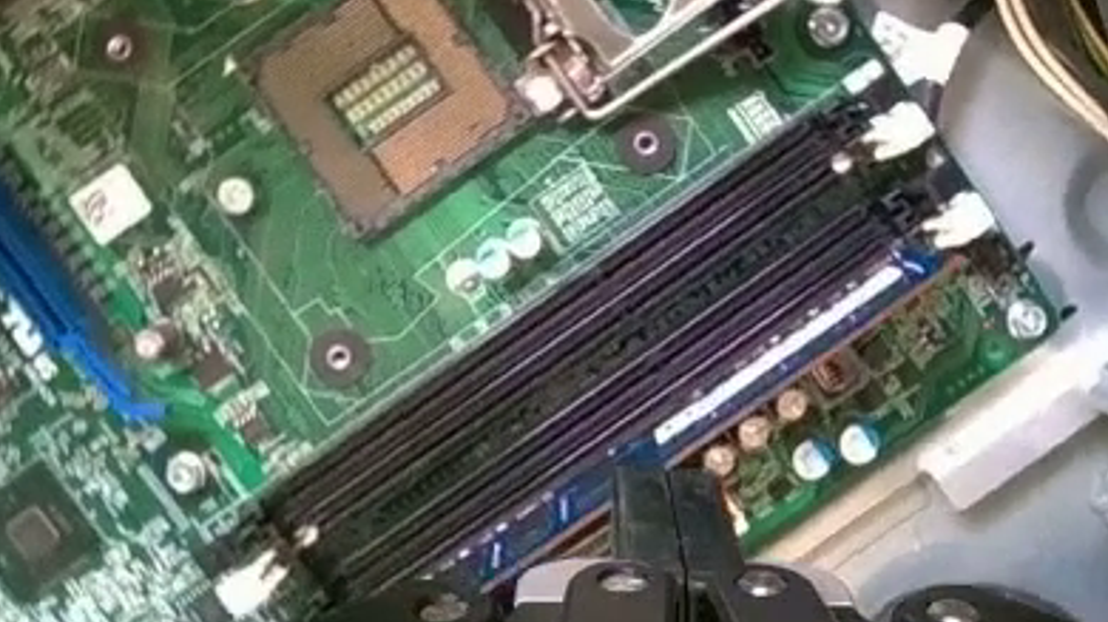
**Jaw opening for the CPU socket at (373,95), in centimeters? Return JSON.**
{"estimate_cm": 3.9}

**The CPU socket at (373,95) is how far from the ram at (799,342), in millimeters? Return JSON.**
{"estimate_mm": 95}

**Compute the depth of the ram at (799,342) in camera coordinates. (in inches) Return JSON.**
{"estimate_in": 8.0}

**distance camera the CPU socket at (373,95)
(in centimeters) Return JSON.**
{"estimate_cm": 22.2}

